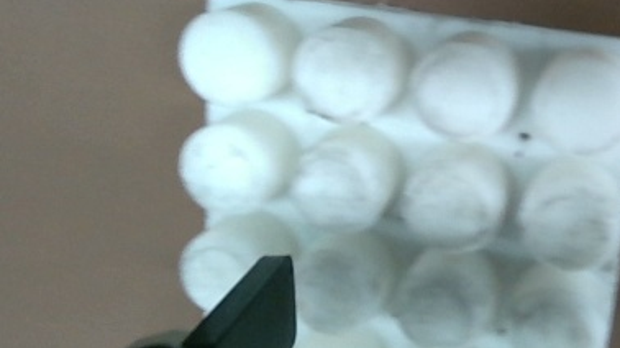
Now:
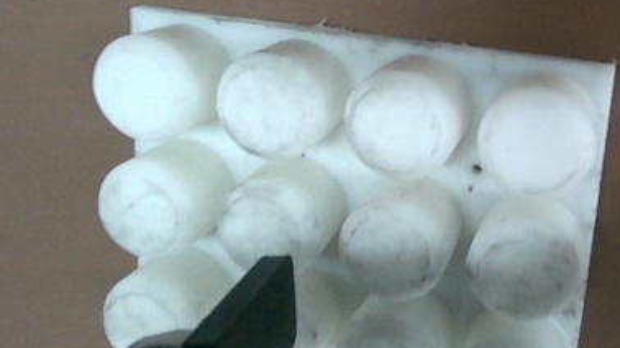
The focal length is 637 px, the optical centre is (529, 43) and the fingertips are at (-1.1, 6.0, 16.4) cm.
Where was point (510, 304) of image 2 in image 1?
[559, 255]
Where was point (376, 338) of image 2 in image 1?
[434, 288]
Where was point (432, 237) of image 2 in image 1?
[487, 195]
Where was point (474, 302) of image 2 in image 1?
[525, 255]
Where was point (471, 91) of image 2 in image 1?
[526, 63]
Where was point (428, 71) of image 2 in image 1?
[489, 44]
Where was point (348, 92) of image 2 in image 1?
[414, 63]
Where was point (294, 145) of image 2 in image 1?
[365, 111]
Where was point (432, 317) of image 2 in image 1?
[483, 270]
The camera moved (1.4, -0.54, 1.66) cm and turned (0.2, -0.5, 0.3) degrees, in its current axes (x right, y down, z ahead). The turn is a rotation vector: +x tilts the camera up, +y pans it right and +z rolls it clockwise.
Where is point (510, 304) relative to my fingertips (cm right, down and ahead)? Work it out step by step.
In image 1: (559, 255)
Lens distortion: small
With the camera's turn undone = (559, 255) rotated by (-0.2, 0.5, -0.3) degrees = (566, 257)
Parallax in x = 566 - 510 = 56 px
Pixels from centre = 566 - 529 = 37 px
Depth = (focal length * move right - pixels from centre * move ahead) / parallax = (637 * 1.4 - 37 * 1.66) / 56 = (891.8 - 61.42) / 56 = 830.38 / 56 = 14.8 cm
Right of the camera = (x - centre x) * depth / focal length = (510 - 529) * 14.8 / 637 = -0.4 cm
Down from the camera = (y - centre y) * depth / focal length = (304 - 43) * 14.8 / 637 = 6.1 cm
From the fingertips = (right, down, depth) - fingertips = (-0.4, 6.1, 14.8) - (-1.1, 6.0, 16.4) = (0.7, 0.1, -1.6) cm
Would the fingertips close on that exact spot? yes
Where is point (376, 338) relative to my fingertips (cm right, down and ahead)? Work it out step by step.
In image 1: (434, 288)
Lens distortion: small
With the camera's turn undone = (434, 288) rotated by (-0.2, 0.5, -0.3) degrees = (441, 291)
Parallax in x = 441 - 376 = 65 px
Pixels from centre = 441 - 529 = -88 px
Depth = (focal length * move right - pixels from centre * move ahead) / parallax = (637 * 1.4 - (-88) * 1.66) / 65 = (891.8 - (-146.08)) / 65 = 1037.88 / 65 = 16.0 cm
Right of the camera = (x - centre x) * depth / focal length = (376 - 529) * 16.0 / 637 = -3.8 cm
Down from the camera = (y - centre y) * depth / focal length = (338 - 43) * 16.0 / 637 = 7.4 cm
From the fingertips = (right, down, depth) - fingertips = (-3.8, 7.4, 16.0) - (-1.1, 6.0, 16.4) = (-2.7, 1.4, -0.4) cm
Would the fingertips close on that exact spot? maybe
